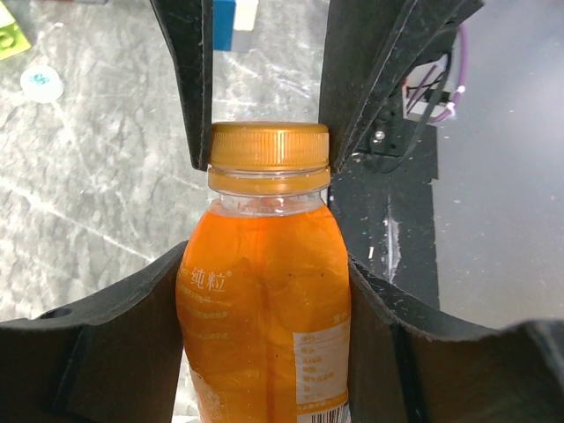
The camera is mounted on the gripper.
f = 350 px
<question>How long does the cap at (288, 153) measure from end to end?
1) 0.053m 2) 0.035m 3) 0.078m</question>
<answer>2)</answer>
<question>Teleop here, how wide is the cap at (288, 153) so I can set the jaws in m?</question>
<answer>0.020m</answer>
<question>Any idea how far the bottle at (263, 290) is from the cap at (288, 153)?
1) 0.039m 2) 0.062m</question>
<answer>1)</answer>
